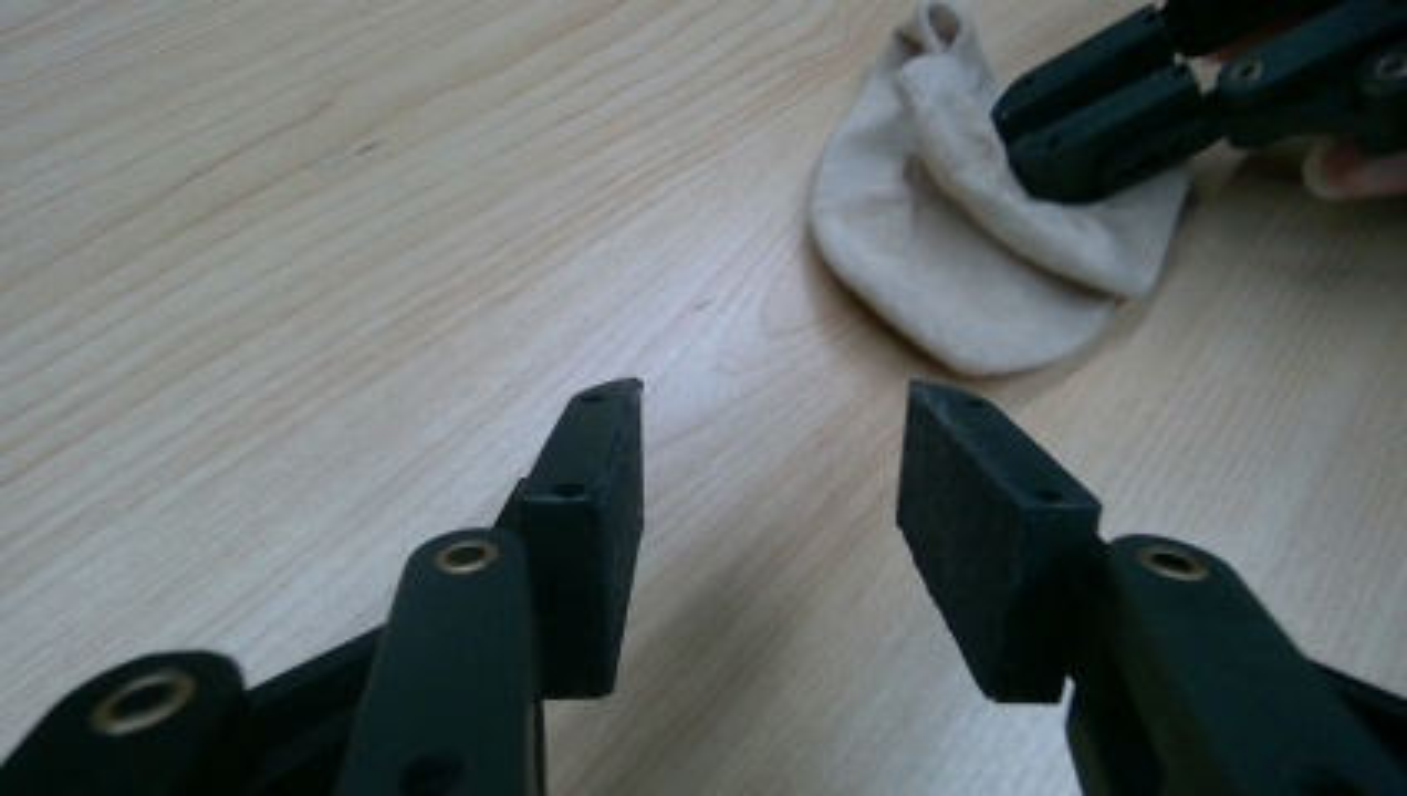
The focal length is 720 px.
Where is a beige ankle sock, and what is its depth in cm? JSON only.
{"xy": [993, 273], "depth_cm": 17.0}
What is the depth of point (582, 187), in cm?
18.1
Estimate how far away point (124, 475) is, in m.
0.136
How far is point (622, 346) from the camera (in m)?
0.159
